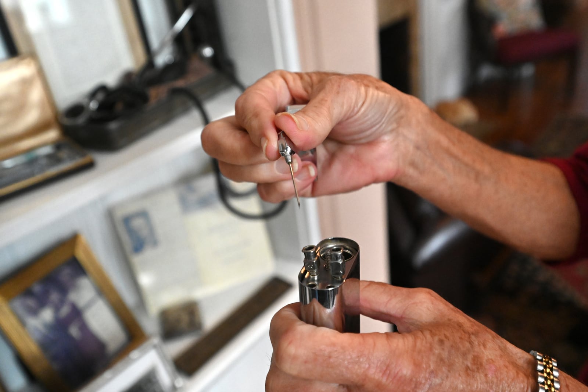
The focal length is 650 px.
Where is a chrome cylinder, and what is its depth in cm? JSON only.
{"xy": [330, 283], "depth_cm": 38.9}
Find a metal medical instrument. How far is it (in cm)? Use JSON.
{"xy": [290, 152], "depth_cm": 42.5}
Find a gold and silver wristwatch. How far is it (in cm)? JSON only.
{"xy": [547, 373], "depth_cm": 42.5}
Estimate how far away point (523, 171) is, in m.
0.62
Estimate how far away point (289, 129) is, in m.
0.42
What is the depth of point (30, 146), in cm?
55.1
